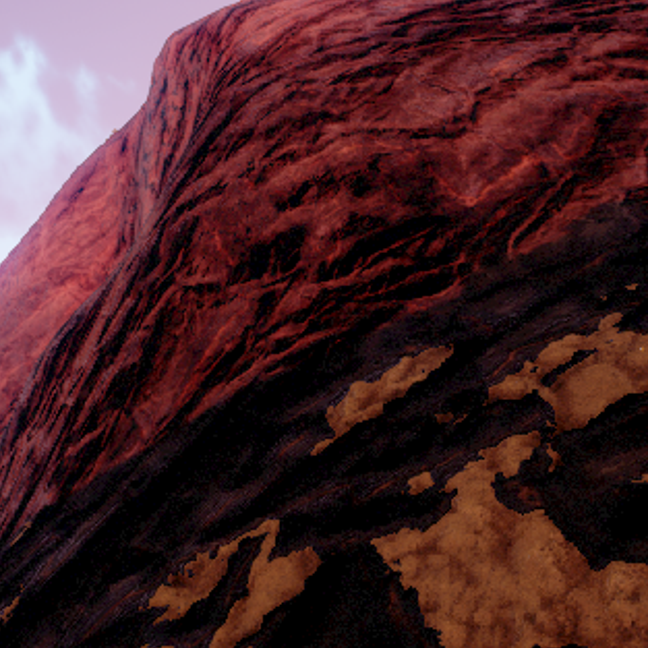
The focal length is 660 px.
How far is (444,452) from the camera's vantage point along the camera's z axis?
2095 mm

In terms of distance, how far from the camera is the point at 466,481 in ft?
6.17

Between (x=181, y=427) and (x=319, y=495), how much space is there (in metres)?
1.86

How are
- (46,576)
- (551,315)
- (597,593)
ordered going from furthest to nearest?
(46,576)
(551,315)
(597,593)

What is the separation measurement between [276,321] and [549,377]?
229cm

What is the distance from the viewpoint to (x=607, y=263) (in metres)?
2.75

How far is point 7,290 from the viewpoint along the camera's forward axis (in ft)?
53.6

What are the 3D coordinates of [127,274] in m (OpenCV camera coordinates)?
(-1.84, -0.48, 6.31)

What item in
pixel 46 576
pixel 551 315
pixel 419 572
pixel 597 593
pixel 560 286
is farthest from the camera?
pixel 46 576

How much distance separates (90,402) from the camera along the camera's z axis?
537 cm

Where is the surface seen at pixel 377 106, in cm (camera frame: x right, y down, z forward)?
(43, -174, 517)

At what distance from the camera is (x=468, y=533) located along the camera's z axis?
5.53 ft

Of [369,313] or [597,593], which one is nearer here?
[597,593]

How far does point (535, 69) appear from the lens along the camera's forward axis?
4.74m

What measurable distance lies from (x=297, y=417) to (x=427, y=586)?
1.51m

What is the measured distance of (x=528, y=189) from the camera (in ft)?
12.7

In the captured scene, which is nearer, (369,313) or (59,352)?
(369,313)

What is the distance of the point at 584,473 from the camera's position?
5.39ft

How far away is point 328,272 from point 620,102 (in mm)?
2224

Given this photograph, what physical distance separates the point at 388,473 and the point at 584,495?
752 mm

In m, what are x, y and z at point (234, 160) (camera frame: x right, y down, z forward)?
(-0.76, -1.42, 5.69)

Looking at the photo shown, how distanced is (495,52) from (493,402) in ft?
12.9
